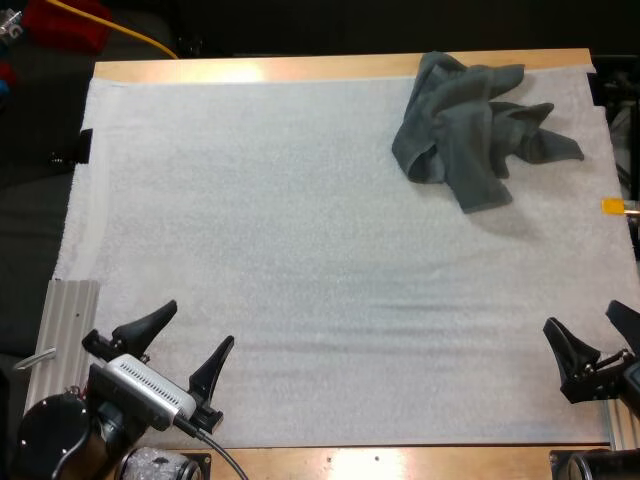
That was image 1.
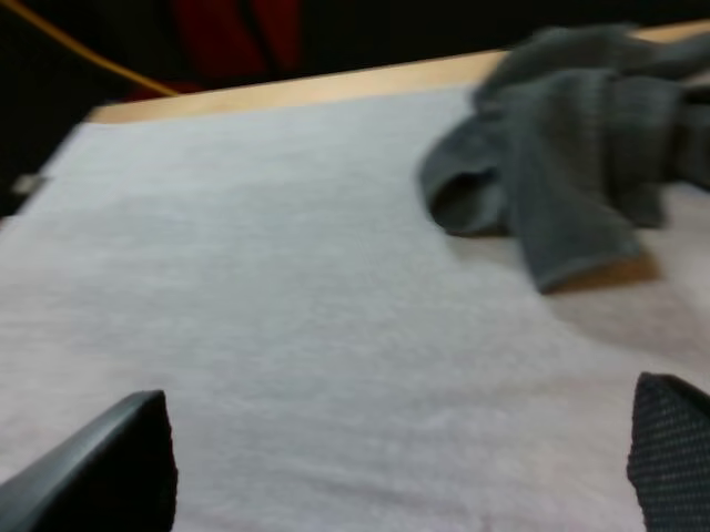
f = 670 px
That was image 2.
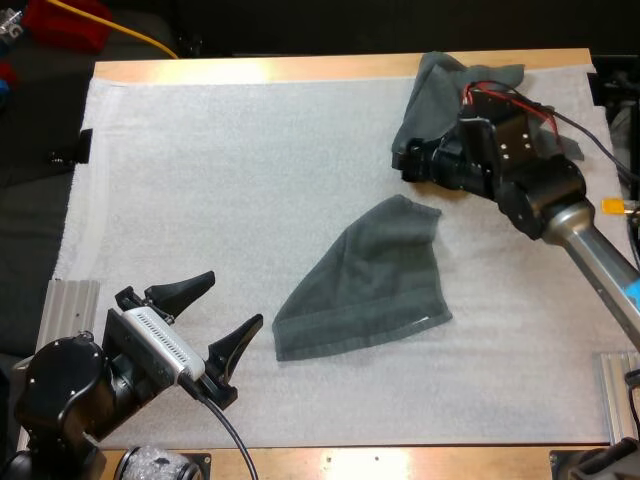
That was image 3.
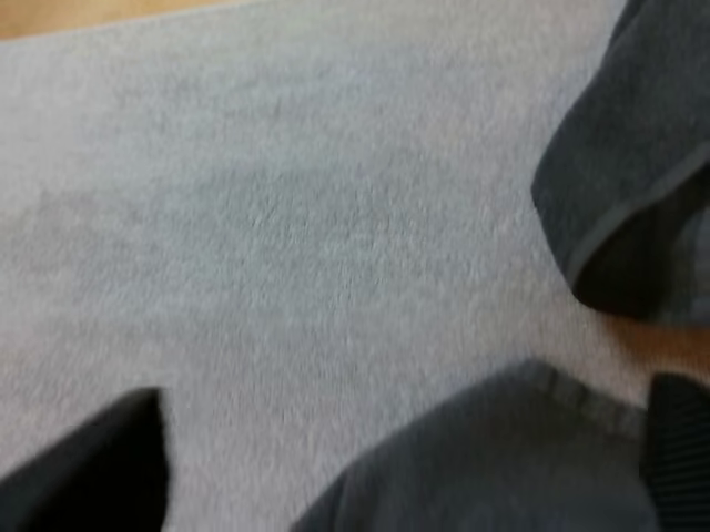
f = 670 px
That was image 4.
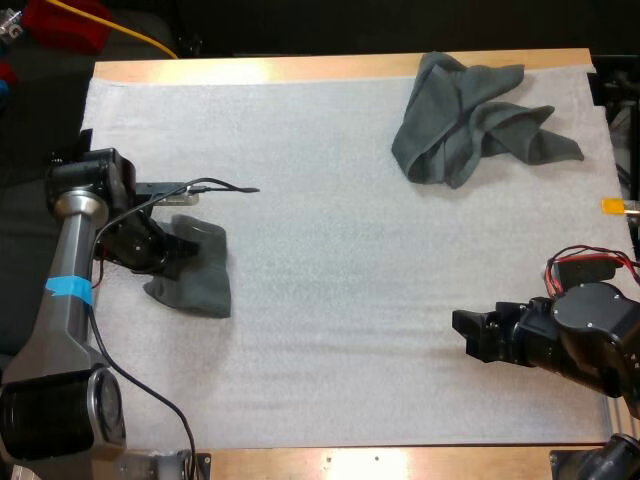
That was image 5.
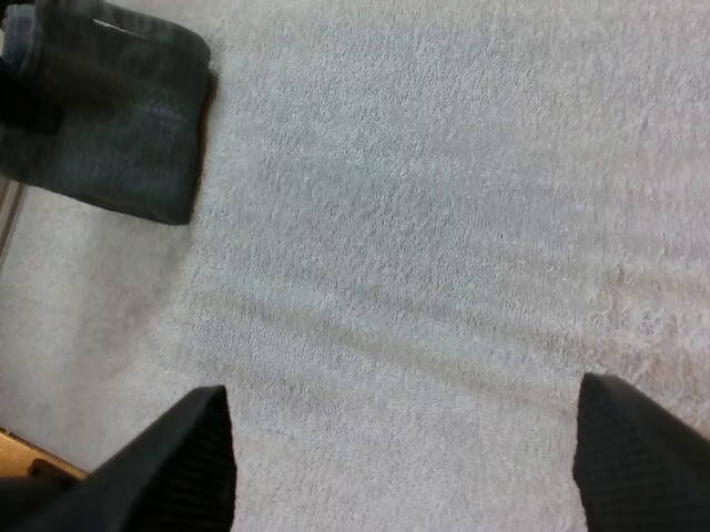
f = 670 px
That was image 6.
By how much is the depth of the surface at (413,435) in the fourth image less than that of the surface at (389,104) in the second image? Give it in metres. 0.40 m
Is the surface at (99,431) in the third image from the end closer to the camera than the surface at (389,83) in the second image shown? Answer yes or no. yes
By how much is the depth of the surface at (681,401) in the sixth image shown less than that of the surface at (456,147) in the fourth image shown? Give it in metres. 0.06 m
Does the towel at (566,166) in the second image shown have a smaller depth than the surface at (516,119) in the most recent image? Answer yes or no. no
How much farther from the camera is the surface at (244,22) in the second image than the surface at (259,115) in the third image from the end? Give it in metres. 0.85 m
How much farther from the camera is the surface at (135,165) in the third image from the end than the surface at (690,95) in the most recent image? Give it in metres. 0.13 m
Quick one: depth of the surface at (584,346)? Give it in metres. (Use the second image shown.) 0.45 m
